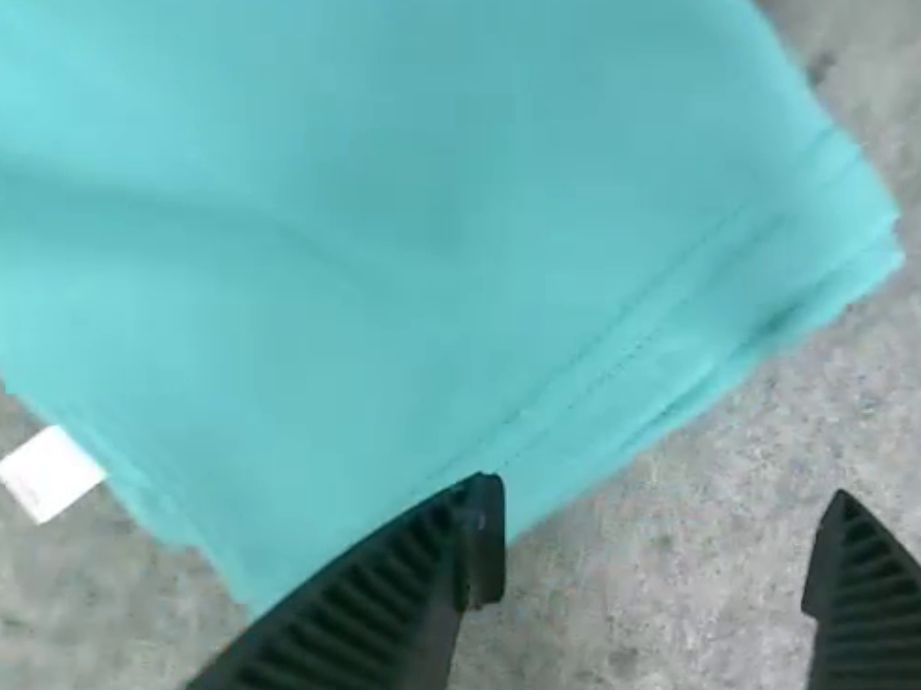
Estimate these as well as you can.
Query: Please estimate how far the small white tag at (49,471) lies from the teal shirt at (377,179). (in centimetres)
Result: About 8.2 cm.
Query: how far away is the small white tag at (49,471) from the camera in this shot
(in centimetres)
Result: About 15.9 cm.
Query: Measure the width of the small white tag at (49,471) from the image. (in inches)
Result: About 0.6 in.
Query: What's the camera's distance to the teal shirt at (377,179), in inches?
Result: About 6.4 in.
